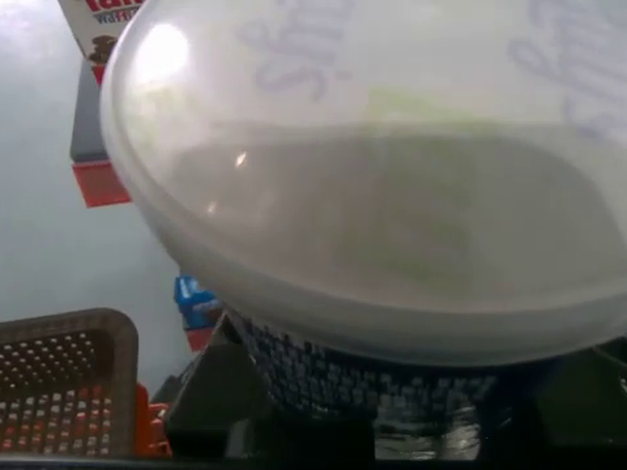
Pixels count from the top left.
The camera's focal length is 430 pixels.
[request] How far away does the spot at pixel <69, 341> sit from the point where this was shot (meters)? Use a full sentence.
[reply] From the look of it, the spot at pixel <69, 341> is 0.351m from the camera.
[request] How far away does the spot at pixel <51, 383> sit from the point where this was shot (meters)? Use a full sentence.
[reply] From the look of it, the spot at pixel <51, 383> is 0.382m from the camera.
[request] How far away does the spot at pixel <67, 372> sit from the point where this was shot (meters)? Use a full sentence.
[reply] From the look of it, the spot at pixel <67, 372> is 0.374m from the camera.
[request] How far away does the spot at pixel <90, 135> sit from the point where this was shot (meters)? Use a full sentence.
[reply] From the look of it, the spot at pixel <90, 135> is 0.387m from the camera.
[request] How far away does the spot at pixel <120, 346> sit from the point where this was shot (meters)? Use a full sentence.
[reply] From the look of it, the spot at pixel <120, 346> is 0.341m from the camera.
